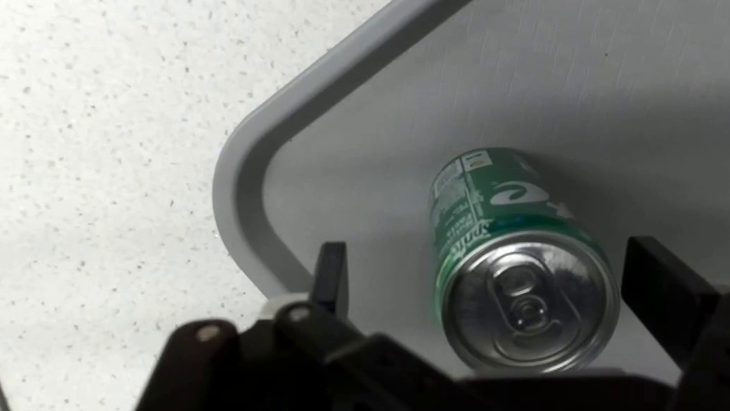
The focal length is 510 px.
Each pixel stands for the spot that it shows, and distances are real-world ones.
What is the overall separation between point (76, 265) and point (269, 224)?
112 millimetres

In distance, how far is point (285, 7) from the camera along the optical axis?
234mm

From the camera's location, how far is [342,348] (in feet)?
0.318

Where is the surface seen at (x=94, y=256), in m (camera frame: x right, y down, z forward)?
(-0.145, 0.028, 0.285)

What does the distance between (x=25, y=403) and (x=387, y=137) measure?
275 mm

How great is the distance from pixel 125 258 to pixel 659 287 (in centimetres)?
25.6

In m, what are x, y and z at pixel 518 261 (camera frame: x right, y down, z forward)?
(0.046, 0.017, 0.152)

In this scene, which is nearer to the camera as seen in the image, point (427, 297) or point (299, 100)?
point (299, 100)

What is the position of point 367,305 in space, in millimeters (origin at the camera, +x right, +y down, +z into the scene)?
(2, 54, 278)

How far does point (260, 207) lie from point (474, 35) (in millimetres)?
132

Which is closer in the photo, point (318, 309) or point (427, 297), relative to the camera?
point (318, 309)

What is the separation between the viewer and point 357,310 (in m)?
0.280

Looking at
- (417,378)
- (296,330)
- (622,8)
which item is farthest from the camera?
(622,8)

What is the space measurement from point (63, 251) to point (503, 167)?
23.6 cm

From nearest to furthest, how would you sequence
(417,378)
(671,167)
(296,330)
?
(417,378) → (296,330) → (671,167)

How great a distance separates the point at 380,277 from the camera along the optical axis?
272 mm

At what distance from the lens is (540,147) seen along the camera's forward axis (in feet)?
0.795

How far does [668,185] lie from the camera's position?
24.3 centimetres

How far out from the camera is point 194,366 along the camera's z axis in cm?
9.7

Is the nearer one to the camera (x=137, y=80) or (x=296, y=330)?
(x=296, y=330)

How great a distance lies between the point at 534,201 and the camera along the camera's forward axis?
0.550 feet

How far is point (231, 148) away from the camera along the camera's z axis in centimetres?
24.0

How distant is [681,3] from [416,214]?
15.0 centimetres
